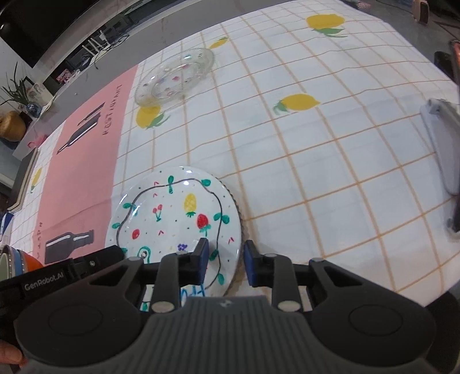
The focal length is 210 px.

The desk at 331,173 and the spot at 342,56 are 19.7 centimeters apart.
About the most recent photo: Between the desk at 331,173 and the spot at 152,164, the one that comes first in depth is the desk at 331,173.
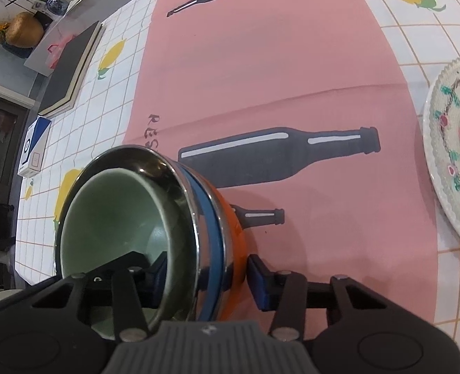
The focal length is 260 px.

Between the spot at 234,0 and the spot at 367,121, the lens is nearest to the spot at 367,121.
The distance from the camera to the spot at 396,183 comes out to 15.3 centimeters.
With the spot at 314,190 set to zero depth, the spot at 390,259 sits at -3.6 centimeters.
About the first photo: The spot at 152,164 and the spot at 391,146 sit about 26.9 centimeters from each other.
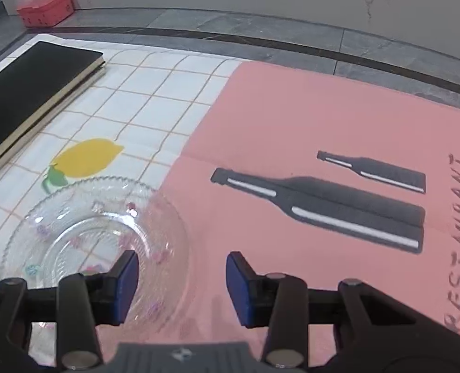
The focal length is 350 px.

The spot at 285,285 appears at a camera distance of 9.2 centimeters.
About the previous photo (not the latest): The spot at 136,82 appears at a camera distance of 31.5 centimeters.
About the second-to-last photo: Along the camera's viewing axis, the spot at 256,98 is 22.1 centimeters out.
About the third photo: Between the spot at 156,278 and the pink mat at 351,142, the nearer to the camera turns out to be the spot at 156,278.
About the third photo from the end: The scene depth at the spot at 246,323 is 5.0 centimeters.
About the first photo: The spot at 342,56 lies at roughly 22.5 centimeters from the camera.
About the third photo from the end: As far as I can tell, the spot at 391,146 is 16.0 centimeters from the camera.
